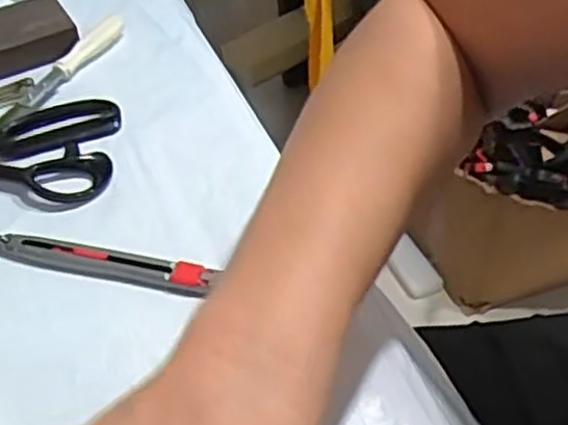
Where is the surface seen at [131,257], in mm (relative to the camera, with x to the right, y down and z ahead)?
(-86, 25, 416)

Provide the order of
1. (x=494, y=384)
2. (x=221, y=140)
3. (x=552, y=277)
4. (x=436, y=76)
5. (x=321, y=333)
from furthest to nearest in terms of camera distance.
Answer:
(x=552, y=277)
(x=221, y=140)
(x=494, y=384)
(x=436, y=76)
(x=321, y=333)

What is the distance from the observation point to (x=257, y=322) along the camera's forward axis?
251mm

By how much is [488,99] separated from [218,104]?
226mm

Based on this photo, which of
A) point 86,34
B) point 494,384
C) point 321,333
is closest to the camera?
point 321,333

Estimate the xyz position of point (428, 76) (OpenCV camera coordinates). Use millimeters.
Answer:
(64, -61, 329)

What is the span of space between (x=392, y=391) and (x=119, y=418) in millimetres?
156

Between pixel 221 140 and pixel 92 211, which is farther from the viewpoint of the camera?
pixel 221 140

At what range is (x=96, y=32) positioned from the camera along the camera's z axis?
23.02 inches

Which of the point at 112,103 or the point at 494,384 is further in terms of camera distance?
the point at 112,103

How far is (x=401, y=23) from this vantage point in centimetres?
35.1

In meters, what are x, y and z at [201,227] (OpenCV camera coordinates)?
(-0.049, 0.008, 0.436)

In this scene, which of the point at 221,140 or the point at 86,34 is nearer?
the point at 221,140

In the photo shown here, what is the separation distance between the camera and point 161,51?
58.6cm

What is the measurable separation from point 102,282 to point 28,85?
212 millimetres

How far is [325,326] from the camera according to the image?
25.2cm

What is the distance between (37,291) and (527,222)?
842 millimetres

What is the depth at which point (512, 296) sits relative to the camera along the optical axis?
4.166 feet

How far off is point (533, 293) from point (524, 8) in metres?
1.064

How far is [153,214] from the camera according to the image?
448 millimetres

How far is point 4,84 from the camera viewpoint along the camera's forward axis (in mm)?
552

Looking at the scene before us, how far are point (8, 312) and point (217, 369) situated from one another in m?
0.204

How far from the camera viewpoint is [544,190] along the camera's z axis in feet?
3.697
